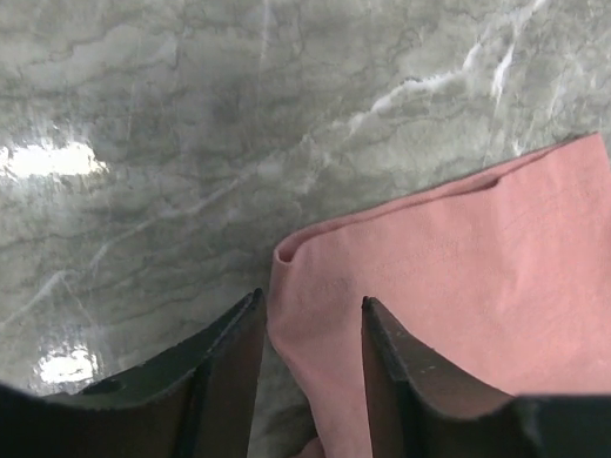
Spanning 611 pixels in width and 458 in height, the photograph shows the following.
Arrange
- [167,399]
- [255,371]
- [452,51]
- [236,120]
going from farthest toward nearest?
[452,51], [236,120], [255,371], [167,399]

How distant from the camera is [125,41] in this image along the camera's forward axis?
139 millimetres

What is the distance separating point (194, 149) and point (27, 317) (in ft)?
0.24

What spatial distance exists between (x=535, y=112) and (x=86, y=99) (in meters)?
0.17

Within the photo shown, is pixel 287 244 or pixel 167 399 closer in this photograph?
pixel 167 399

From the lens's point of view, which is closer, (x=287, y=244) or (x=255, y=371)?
(x=255, y=371)

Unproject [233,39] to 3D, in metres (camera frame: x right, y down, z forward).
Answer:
(-0.022, -0.059, 0.148)

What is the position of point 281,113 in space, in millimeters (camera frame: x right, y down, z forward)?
(-8, -38, 156)

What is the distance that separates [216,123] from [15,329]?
0.09 metres

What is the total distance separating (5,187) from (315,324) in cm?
10.6

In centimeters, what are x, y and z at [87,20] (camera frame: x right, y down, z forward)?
(-6.1, -5.9, 13.5)

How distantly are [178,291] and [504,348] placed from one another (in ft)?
0.46

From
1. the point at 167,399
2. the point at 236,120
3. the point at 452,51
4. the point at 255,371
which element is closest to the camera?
the point at 167,399

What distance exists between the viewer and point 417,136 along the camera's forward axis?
17.3 centimetres

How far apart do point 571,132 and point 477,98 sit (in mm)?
53

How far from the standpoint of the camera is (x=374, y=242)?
172mm

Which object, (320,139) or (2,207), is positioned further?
(320,139)

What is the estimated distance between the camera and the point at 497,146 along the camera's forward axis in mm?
185

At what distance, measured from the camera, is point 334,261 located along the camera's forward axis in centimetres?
16.8

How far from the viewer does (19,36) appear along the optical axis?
0.13m

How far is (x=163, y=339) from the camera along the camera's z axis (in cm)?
15.6

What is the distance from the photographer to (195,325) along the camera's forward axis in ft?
0.52

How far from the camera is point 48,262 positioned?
142mm
